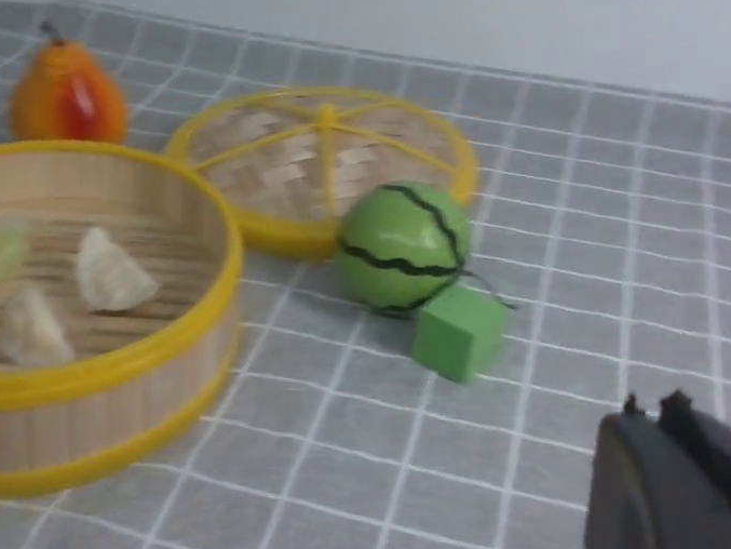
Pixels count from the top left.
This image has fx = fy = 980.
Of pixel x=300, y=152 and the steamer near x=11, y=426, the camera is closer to the steamer near x=11, y=426.
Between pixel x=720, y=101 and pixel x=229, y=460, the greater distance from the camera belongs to pixel x=720, y=101.
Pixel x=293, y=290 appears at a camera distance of 0.582 m.
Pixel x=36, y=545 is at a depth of 0.413 m.
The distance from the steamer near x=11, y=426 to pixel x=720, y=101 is 0.601 m.
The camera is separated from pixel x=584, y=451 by 0.491 m.
